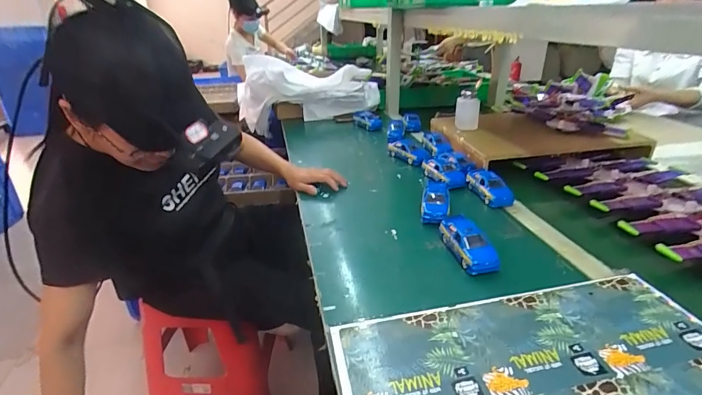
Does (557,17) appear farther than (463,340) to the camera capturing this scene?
Yes

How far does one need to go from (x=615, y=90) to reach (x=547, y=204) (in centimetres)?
76.3

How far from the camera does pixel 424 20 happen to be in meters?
1.257

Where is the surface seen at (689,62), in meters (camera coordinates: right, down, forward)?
(1.211, -0.483, 1.383)

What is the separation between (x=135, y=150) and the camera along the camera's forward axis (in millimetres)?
560

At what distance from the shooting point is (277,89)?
60.99 inches

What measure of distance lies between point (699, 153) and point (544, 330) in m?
0.917

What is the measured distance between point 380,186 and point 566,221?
16.46 inches

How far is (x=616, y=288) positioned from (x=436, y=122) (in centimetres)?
77.9

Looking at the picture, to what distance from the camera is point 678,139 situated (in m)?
1.095

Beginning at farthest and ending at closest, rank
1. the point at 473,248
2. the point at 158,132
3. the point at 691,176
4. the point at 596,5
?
the point at 691,176 → the point at 596,5 → the point at 473,248 → the point at 158,132

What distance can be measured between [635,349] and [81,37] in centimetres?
78.0

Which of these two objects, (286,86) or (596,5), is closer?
(596,5)

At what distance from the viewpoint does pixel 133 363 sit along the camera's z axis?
4.711 ft

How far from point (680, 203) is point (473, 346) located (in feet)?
1.792

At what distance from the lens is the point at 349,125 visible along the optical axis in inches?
59.16

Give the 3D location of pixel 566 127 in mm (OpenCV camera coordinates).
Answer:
(560, -183, 1006)

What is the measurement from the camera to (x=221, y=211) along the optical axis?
99.9 centimetres

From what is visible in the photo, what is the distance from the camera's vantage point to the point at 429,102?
1655 millimetres

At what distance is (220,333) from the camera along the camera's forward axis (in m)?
1.001

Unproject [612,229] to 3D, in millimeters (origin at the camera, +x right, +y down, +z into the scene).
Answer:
(510, 63, 755)

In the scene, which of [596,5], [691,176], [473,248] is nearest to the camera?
[473,248]

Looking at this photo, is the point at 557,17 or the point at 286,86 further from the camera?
the point at 286,86
